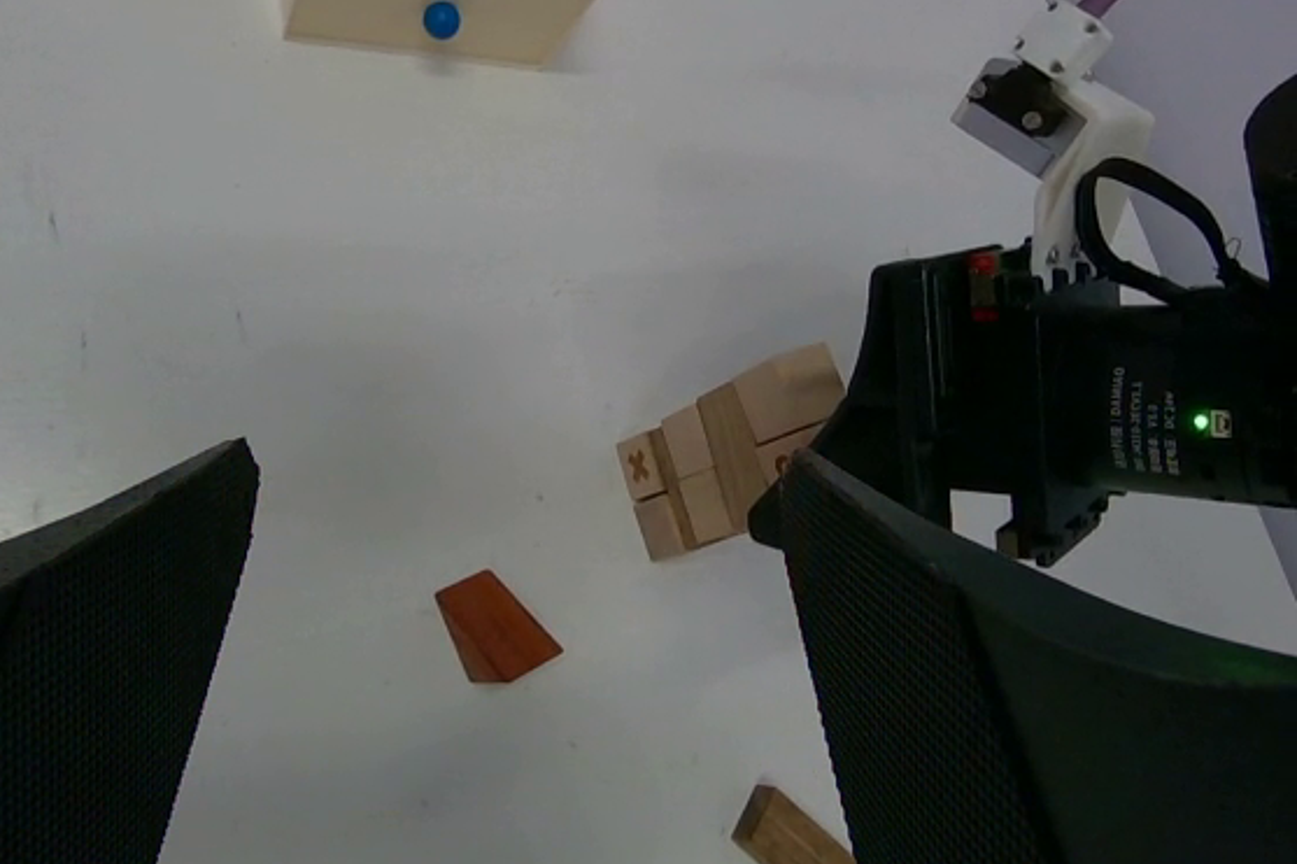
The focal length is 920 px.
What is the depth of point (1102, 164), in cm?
26.3
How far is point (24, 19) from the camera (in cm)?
41.0
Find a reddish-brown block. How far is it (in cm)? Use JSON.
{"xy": [497, 636], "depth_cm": 39.4}
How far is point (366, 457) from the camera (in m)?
0.414
